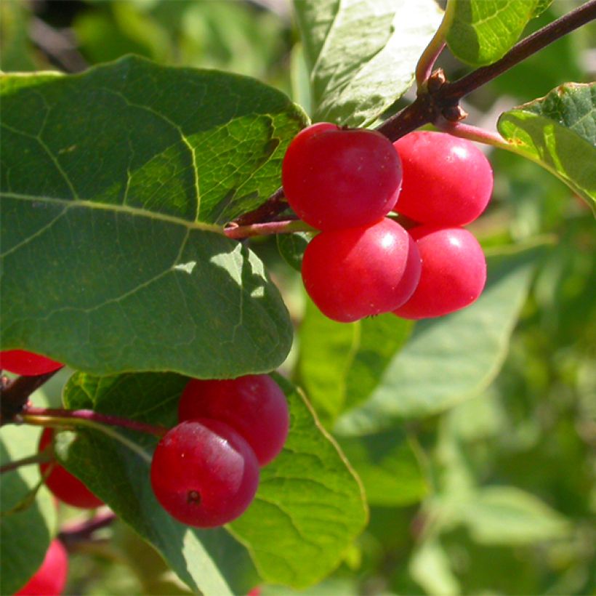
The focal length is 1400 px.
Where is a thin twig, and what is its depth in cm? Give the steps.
Pixel: (85, 417)
Opposite edges: (22, 413), (166, 429)
Size in the image = √((166 - 22)² + (429 - 413)²) = 145 px
Actual size ≈ 1.1 cm
Distance = focal length · actual size / size in the image = 1400 · 1.1 / 145 = 10.6 cm
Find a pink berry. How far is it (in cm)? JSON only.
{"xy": [360, 270], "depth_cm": 9.2}
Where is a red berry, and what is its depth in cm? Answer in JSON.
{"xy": [341, 176], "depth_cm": 9.1}
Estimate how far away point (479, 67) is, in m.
0.09
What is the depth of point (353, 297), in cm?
9.3
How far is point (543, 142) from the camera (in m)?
0.09
